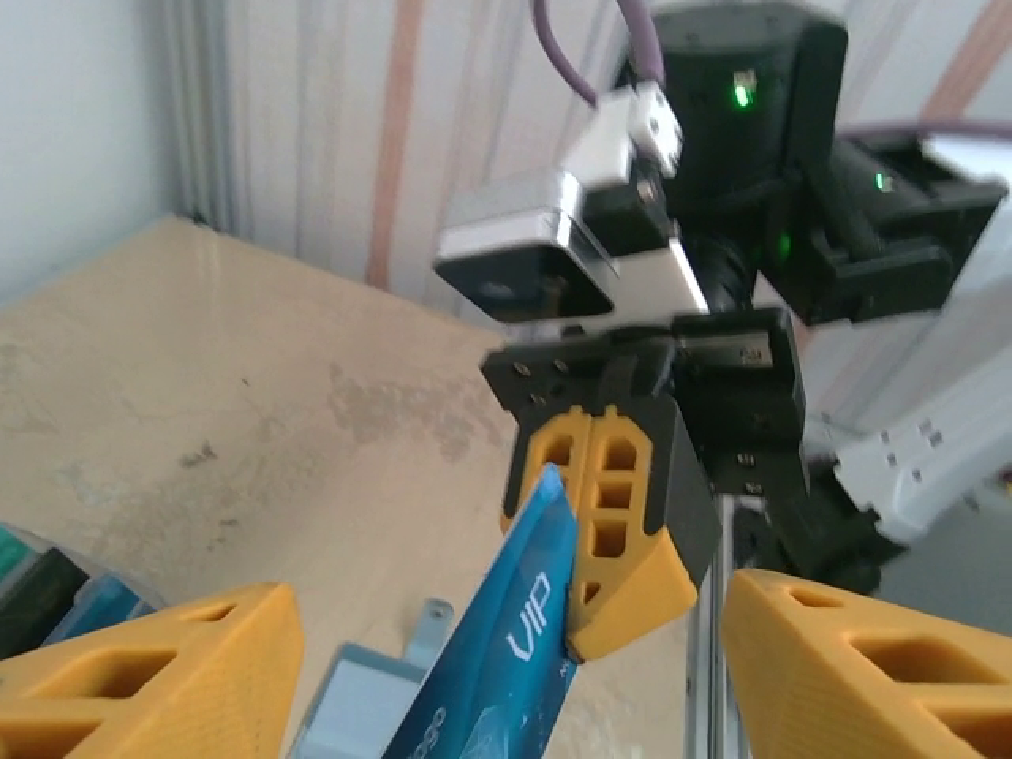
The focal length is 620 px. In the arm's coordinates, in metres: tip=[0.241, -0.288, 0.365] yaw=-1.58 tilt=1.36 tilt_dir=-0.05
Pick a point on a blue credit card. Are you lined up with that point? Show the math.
Blue credit card: pixel (490, 699)
Spot straight below the gripper: (456, 727)
Error right in the image ≈ 0.008 m
Error up in the image ≈ 0.007 m
Image right, in the arm's axes = (cos(yaw), sin(yaw)) = (cos(-1.58), sin(-1.58)) = (-0.009, -1.000)
Image up, in the arm's axes = (-sin(yaw), cos(yaw)) = (1.000, -0.009)
Move = error right × image right + error up × image up = 0.008 × (-0.009, -1.000) + 0.007 × (1.000, -0.009) = (0.007, -0.008) m
Target = tip + move = (0.241, -0.288) + (0.007, -0.008) = (0.248, -0.296) m
Distance to move = √(0.007² + (-0.008)²) = 0.011 m
Lined up (within 0.02 m)? 0.011 < 0.02, so yes
